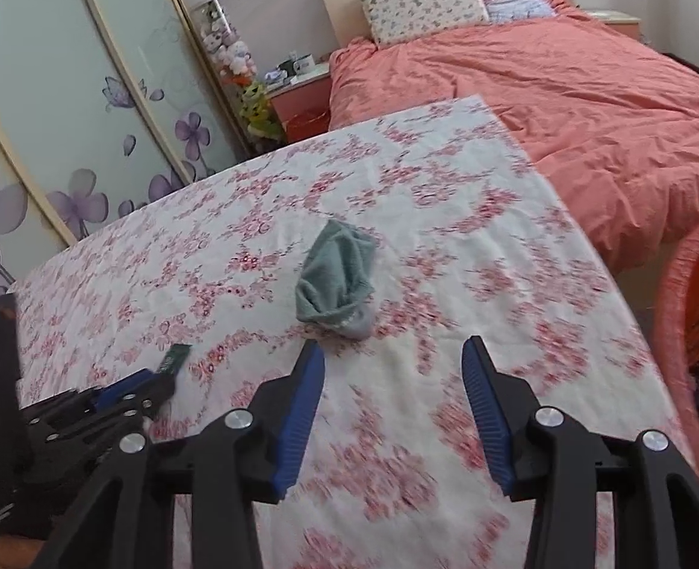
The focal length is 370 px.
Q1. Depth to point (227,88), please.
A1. Approx. 211.8 centimeters.

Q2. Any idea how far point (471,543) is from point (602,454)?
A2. Approx. 9.9 centimeters.

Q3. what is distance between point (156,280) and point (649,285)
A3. Approx. 77.7 centimeters.

